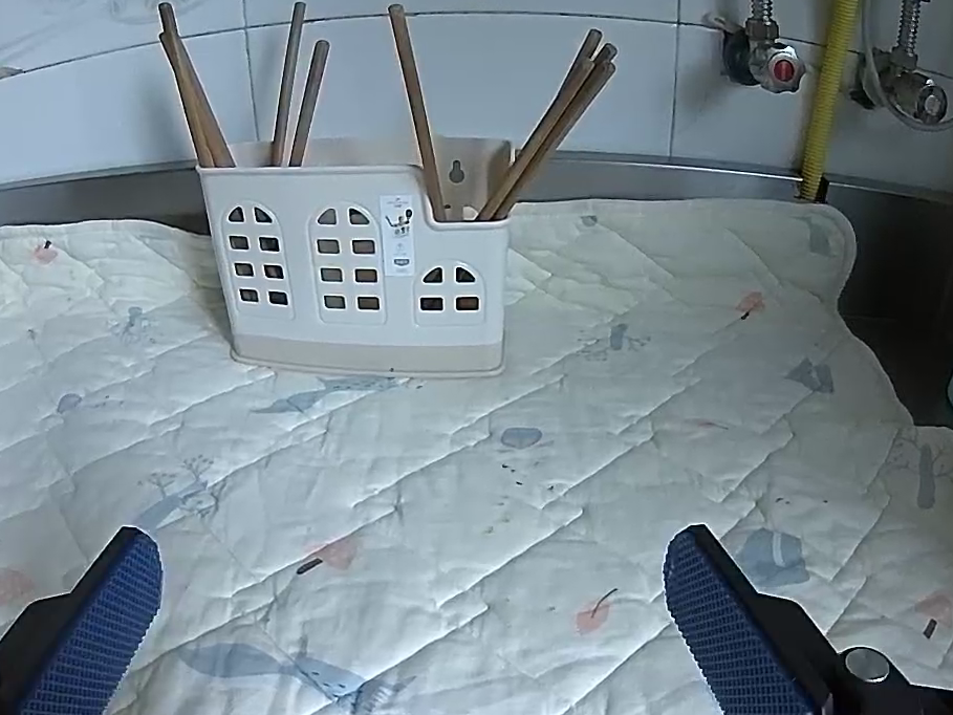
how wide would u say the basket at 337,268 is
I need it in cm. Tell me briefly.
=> To fit around the basket at 337,268, the fingers should spread 18.6 cm.
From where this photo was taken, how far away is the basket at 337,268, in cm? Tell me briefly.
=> The range from the camera to the basket at 337,268 is 39.3 cm.
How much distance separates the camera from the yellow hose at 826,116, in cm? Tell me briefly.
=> The distance from the camera to the yellow hose at 826,116 is 40.1 cm.
